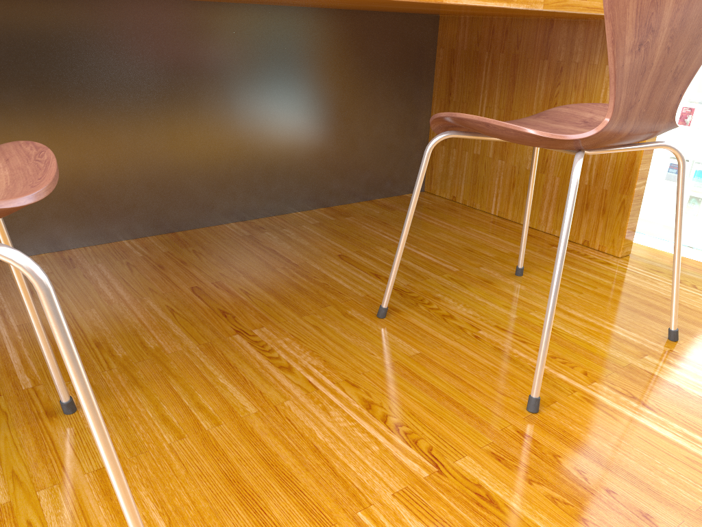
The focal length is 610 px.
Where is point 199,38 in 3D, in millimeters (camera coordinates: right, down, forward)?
(-362, -539, 1456)

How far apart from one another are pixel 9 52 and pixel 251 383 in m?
0.87

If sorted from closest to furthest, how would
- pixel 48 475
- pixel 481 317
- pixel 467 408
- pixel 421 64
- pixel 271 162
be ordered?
pixel 48 475 < pixel 467 408 < pixel 481 317 < pixel 271 162 < pixel 421 64

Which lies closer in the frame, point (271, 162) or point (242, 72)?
point (242, 72)

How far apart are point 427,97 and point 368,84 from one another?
245 millimetres

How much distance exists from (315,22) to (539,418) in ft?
3.93

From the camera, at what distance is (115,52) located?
1.36 metres

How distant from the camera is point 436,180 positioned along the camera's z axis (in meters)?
2.01

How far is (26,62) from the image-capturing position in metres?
1.26

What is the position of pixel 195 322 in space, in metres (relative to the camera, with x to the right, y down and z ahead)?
(-0.29, 0.11, 1.12)

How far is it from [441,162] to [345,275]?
2.55ft

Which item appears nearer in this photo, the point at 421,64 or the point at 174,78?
the point at 174,78

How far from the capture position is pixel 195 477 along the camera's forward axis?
75 cm

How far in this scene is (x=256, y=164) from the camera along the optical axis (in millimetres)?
1656

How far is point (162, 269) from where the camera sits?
1.35 metres

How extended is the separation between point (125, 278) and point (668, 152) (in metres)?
1.33

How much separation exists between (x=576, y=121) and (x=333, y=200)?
34.4 inches

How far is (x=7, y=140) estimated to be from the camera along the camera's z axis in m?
1.29

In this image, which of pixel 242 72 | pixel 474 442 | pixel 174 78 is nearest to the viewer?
pixel 474 442

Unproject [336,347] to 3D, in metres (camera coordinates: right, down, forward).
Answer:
(-0.02, 0.15, 1.06)

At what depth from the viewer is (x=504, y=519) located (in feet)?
2.30

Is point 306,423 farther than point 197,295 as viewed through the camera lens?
No

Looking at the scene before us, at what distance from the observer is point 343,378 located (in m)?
0.96
